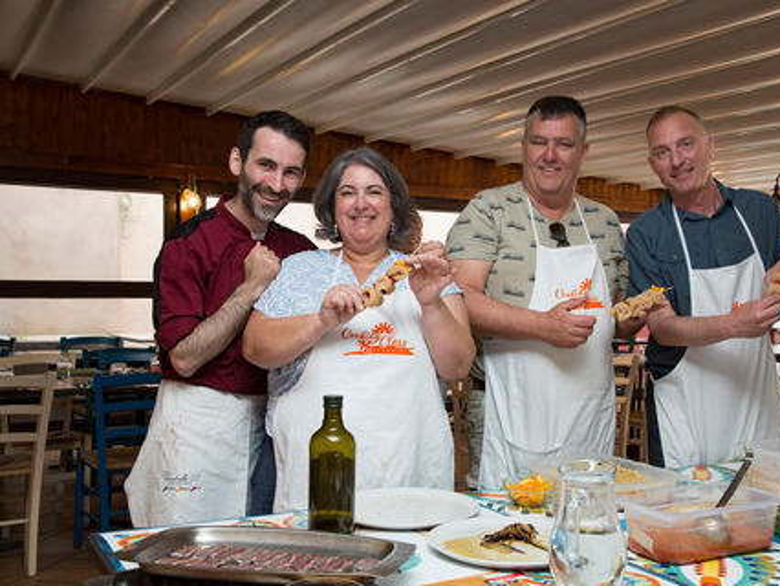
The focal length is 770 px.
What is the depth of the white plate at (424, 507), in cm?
164.5
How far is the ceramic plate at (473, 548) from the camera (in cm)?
140.2
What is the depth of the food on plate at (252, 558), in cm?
121.6
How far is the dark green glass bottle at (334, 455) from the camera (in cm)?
145.2
